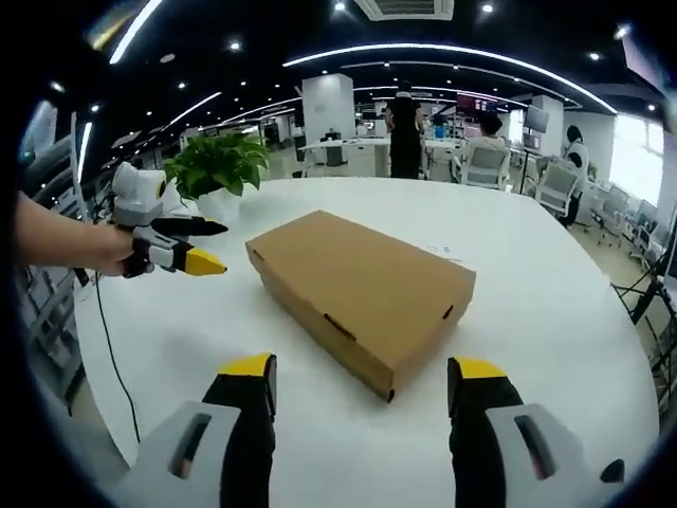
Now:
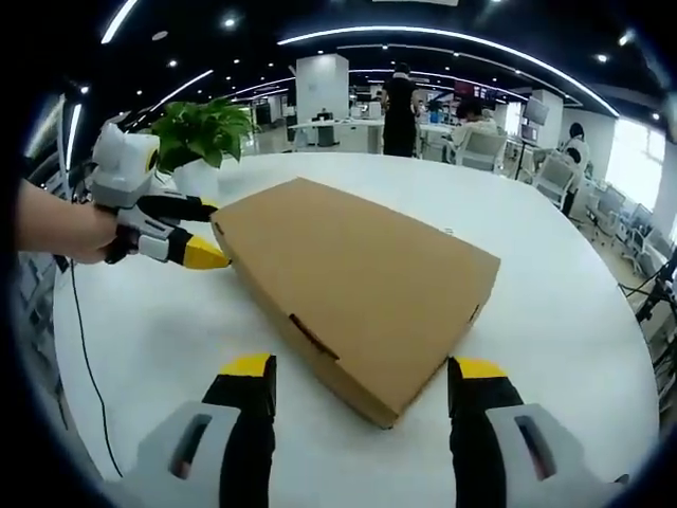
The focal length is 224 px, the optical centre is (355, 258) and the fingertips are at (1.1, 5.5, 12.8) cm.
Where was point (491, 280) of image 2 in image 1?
[469, 289]
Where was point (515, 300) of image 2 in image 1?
[508, 304]
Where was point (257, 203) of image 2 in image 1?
[287, 234]
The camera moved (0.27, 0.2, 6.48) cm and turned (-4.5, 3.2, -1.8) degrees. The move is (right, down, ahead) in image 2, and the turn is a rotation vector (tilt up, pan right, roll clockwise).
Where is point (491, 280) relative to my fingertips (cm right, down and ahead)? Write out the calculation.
Same point in image 1: (469, 289)
Lens distortion: too large to triangulate
Estimated depth ~ 13.5 cm
Right of the camera ~ 9.5 cm
Down from the camera ~ 1.6 cm
Offset = (right, down, depth) - fingertips = (9.5, 1.6, 13.5) - (1.1, 5.5, 12.8) = (8.4, -3.9, 0.7) cm
Would closing now pinch that exact spot? no
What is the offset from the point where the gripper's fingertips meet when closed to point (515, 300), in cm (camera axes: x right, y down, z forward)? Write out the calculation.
Same point in image 1: (508, 304)
Lens distortion: too large to triangulate
Estimated depth ~ 23.9 cm
Right of the camera ~ 21.4 cm
Down from the camera ~ 5.5 cm
Offset = (right, down, depth) - fingertips = (21.4, 5.5, 23.9) - (1.1, 5.5, 12.8) = (20.3, 0.0, 11.1) cm
Would closing now pinch that exact spot? no
